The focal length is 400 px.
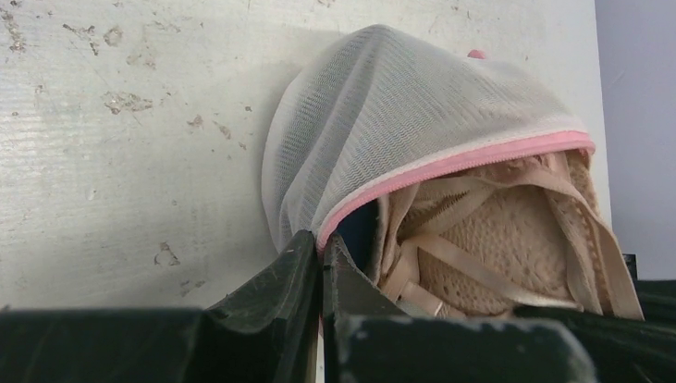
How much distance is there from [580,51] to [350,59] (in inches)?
19.60

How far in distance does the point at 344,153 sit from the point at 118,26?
0.450 ft

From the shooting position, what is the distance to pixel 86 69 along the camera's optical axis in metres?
0.185

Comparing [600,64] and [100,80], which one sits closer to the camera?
[100,80]

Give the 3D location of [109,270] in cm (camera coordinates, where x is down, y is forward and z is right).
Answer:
(3.8, 18.9, -10.9)

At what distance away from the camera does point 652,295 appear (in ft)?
0.471

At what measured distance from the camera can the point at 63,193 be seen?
17.8cm

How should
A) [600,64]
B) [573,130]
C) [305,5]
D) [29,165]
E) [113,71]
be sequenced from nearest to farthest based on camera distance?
[573,130]
[29,165]
[113,71]
[305,5]
[600,64]

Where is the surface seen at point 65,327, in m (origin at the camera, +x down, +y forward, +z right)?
(0.011, 0.032, -0.022)

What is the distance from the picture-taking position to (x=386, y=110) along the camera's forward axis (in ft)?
0.501

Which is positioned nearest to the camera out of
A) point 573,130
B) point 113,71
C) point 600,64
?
point 573,130

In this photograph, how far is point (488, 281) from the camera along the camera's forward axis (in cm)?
16.7

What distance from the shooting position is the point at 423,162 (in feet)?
0.418

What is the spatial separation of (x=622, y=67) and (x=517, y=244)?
0.601m

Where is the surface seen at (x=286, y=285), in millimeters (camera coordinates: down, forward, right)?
(22, 92, -12)

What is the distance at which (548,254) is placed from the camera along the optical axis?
0.523ft

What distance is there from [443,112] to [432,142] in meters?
0.016

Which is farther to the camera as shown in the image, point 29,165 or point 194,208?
point 194,208

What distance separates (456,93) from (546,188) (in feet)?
0.167

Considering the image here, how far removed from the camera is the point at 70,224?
0.180m

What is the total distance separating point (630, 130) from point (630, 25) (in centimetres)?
15.5

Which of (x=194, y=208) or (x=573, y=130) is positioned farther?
(x=194, y=208)

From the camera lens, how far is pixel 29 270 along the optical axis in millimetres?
170
